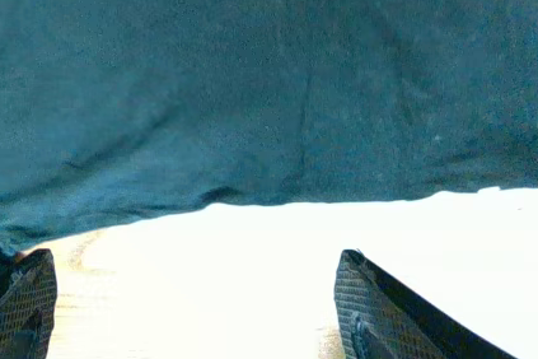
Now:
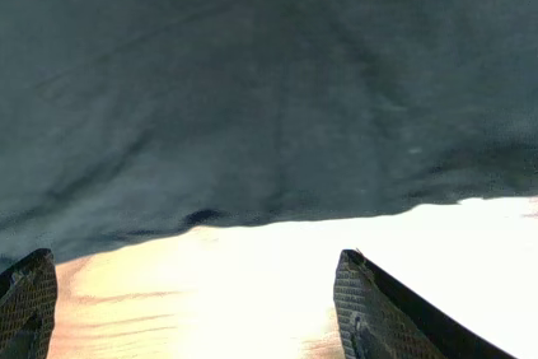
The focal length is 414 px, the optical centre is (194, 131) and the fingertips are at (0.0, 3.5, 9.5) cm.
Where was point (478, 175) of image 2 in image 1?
[498, 164]
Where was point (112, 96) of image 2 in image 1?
[139, 70]
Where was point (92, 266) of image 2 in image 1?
[107, 237]
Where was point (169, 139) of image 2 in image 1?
[193, 116]
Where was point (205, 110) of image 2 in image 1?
[231, 88]
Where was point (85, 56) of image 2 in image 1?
[116, 30]
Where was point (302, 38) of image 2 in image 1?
[333, 21]
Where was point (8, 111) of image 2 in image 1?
[34, 81]
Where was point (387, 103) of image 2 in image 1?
[413, 90]
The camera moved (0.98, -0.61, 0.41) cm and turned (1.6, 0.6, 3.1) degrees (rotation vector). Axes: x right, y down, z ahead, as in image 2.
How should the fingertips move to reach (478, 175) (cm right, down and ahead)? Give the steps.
Same point in image 1: (498, 164)
Lens distortion: small
Without the rotation = (498, 164) rotated by (-1.6, -0.6, -3.1) degrees = (494, 159)
Shift in x = 494 − 478 = 16 px
Pixels from centre = 494 − 194 = 300 px
Depth = (focal length × move right − pixels from centre × move ahead) / shift = (414 × 0.98 − 300 × 0.41) / 16 = (405.72 − 123) / 16 = 282.72 / 16 = 17.7 cm
Right of the camera ≈ 12.3 cm
Down from the camera ≈ 1.9 cm
Offset = (right, down, depth) − fingertips = (12.3, 1.9, 17.7) − (0.0, 3.5, 9.5) = (12.3, -1.6, 8.2) cm
Is that point where the fingertips would close? no
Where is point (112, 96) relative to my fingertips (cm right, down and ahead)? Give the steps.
Same point in image 1: (139, 70)
Lens distortion: small
Without the rotation = (139, 70) rotated by (-1.6, -0.6, -3.1) degrees = (132, 85)
Shift in x = 132 − 112 = 20 px
Pixels from centre = 132 − 194 = -62 px
Depth = (focal length × move right − pixels from centre × move ahead) / shift = (414 × 0.98 − (-62) × 0.41) / 20 = (405.72 − (-25.42)) / 20 = 431.14 / 20 = 21.6 cm
Right of the camera = (x − centre x) × depth / focal length = (112 − 194) × 21.6 / 414 = -4.3 cm
Down from the camera = (y − centre y) × depth / focal length = (96 − 131) × 21.6 / 414 = -1.8 cm
Offset = (right, down, depth) − fingertips = (-4.3, -1.8, 21.6) − (0.0, 3.5, 9.5) = (-4.3, -5.3, 12.1) cm
Is that point where the fingertips would close? no
